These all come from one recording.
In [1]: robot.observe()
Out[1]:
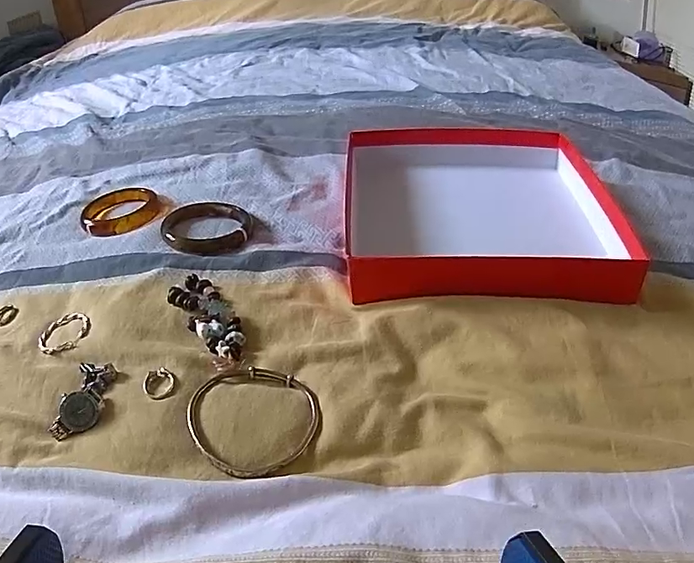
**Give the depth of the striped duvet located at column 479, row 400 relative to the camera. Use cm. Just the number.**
27.1

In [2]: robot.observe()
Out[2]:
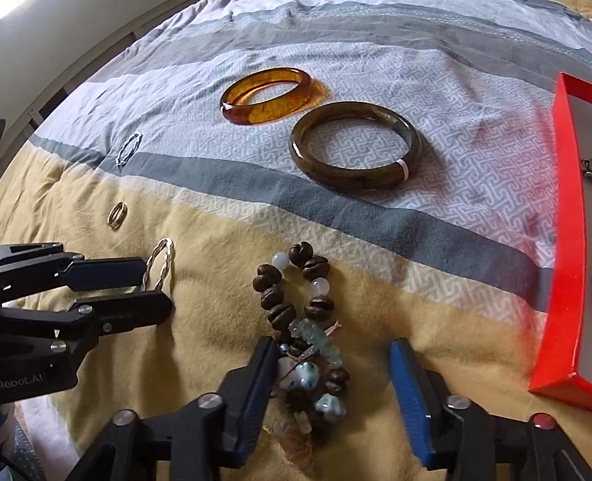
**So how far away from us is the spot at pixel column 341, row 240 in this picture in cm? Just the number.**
13.2

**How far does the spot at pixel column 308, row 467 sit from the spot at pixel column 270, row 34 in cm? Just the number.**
44.6

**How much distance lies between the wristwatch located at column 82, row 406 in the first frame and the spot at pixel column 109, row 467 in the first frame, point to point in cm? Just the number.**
4.7

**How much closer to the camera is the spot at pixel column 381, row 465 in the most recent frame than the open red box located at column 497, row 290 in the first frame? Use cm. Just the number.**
24.1

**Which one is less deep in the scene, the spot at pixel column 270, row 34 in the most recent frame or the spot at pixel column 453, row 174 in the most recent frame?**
spot at pixel column 453, row 174 in the most recent frame

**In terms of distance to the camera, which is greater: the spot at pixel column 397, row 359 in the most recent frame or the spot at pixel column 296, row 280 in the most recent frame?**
spot at pixel column 296, row 280 in the most recent frame

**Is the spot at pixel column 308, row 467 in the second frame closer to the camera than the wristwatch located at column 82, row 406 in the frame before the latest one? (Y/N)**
Y

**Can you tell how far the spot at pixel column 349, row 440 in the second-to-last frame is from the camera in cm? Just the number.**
25.6

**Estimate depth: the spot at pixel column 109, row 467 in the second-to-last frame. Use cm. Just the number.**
23.7

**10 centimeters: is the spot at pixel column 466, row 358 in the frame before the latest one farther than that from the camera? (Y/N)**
Y

